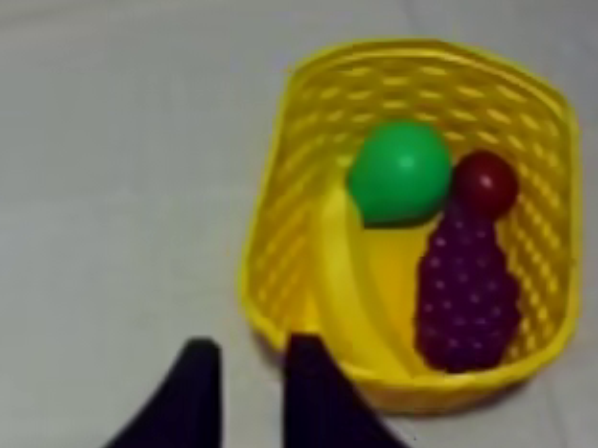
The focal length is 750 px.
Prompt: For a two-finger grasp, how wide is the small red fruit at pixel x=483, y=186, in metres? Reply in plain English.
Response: A gripper closing on the small red fruit at pixel x=483, y=186 needs an opening of about 0.045 metres.

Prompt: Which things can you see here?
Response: A basket holding a banana, a bunch of purple grapes, a round green item and a small red ball-like item, with dark gripper fingers at the bottom edge.

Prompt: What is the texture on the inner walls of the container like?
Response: A woven, lattice-like pattern

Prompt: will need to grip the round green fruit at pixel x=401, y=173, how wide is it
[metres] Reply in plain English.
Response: From the image, the width of the round green fruit at pixel x=401, y=173 is estimated at 0.067 metres.

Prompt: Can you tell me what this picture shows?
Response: A robot gripper is near a yellow basket of colorful toy-like fruit sitting on a pale surface.

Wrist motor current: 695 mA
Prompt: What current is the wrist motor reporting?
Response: 695 mA

